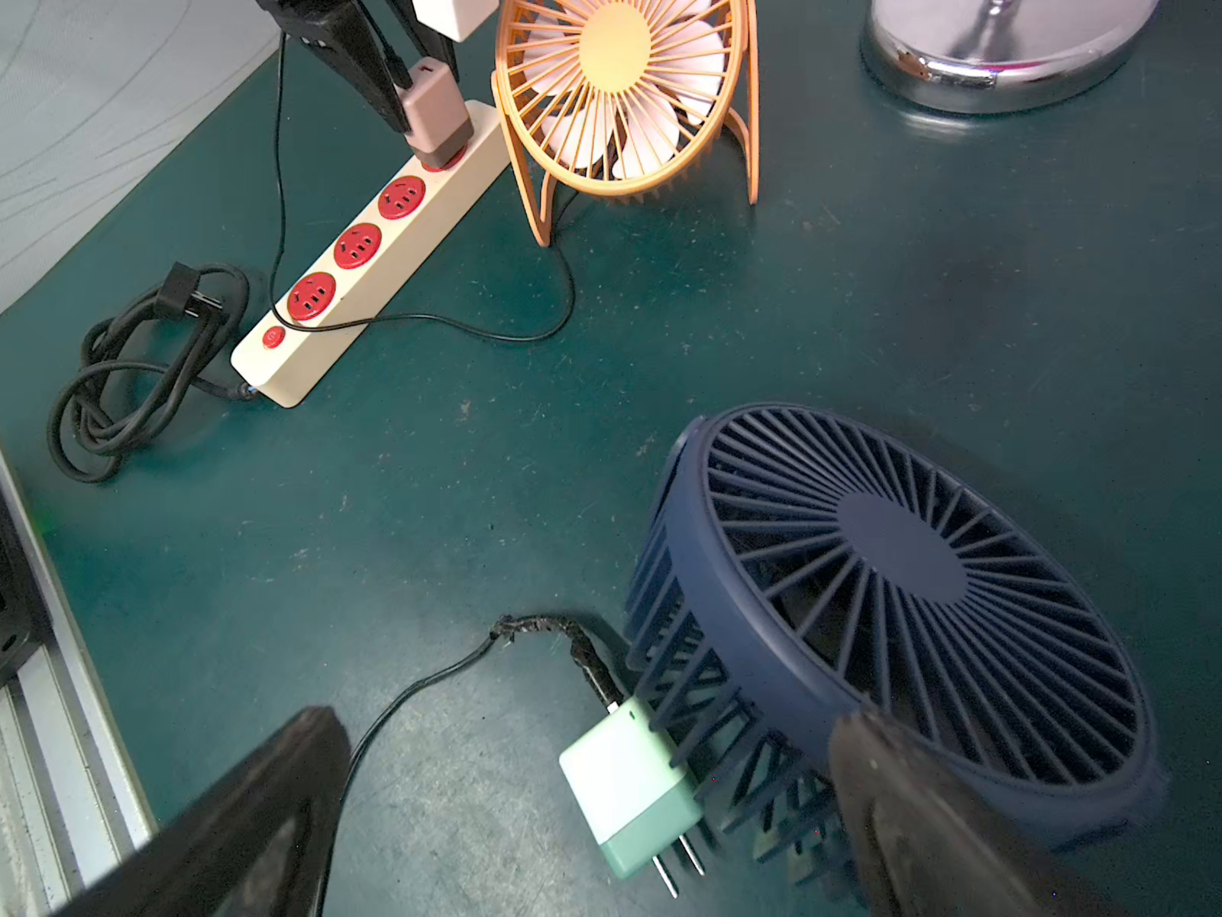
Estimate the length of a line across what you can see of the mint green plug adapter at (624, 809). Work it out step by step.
Real span ~ 4.3 cm
Edges: (589, 827), (691, 778)
Apparent span = sqrt((691 - 589)**2 + (827 - 778)**2) = 113 px
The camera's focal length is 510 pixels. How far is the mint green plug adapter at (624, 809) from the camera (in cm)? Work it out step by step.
Depth = focal length * real span / apparent span = 510 * 4.3 / 113 = 19.4 cm
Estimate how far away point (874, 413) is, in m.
0.260
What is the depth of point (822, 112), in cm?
34.5
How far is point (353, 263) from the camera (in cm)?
35.1
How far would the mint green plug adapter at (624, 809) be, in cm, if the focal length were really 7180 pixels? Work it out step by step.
Depth = focal length * real span / apparent span = 7180 * 4.3 / 113 = 273.2 cm
